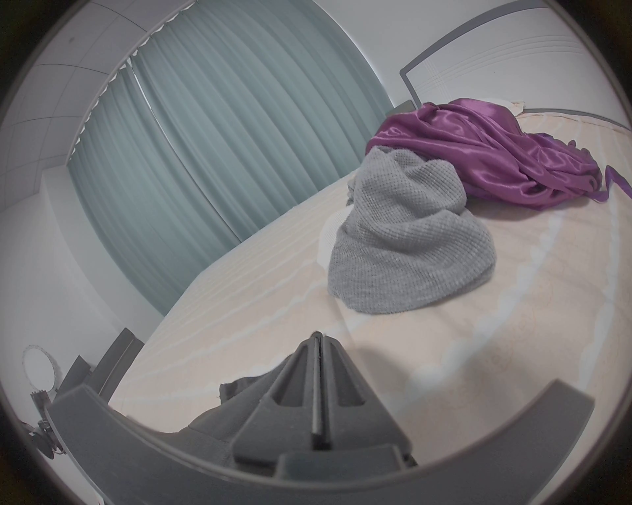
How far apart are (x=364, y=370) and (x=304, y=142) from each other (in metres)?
1.383

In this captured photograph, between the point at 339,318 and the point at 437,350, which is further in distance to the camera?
the point at 339,318

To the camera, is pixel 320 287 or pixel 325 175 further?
pixel 325 175

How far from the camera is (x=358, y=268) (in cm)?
15.4

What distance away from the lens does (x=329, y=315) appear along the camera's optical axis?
0.166 metres

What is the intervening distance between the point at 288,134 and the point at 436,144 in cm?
129.5

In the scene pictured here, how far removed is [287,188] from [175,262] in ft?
4.437

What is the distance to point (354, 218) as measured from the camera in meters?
0.155

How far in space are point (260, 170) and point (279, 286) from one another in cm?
119.9

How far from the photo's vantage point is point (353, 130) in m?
1.146

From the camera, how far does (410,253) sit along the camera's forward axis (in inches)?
4.77

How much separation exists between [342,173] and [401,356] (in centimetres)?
137.1

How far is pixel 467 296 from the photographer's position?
98mm

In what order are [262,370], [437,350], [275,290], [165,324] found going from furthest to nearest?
[165,324]
[275,290]
[262,370]
[437,350]

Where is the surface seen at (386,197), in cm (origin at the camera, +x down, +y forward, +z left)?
(-4.6, 13.2, -5.9)

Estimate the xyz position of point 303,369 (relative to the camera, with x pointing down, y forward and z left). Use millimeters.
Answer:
(50, 65, 5)

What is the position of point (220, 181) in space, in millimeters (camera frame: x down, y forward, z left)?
(-566, 1183, 755)

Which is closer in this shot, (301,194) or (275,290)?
(275,290)

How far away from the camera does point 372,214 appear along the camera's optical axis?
135mm

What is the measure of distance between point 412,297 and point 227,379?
0.213 meters

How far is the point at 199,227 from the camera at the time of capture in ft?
4.316

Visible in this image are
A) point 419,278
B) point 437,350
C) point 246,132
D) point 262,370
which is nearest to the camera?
point 437,350

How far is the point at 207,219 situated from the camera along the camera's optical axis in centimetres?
129.6
